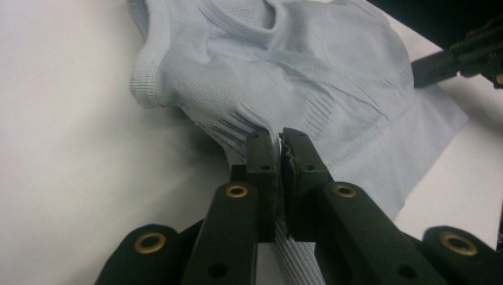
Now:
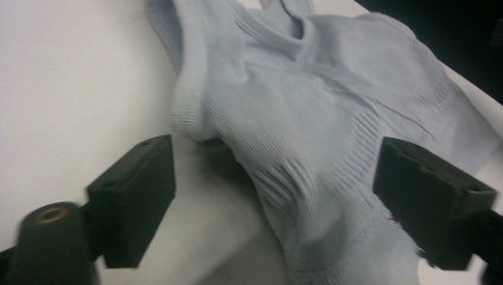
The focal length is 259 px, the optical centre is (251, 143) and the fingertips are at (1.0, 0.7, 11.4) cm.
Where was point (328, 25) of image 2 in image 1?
[299, 11]
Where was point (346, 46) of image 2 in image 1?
[315, 31]
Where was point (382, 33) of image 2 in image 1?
[354, 18]
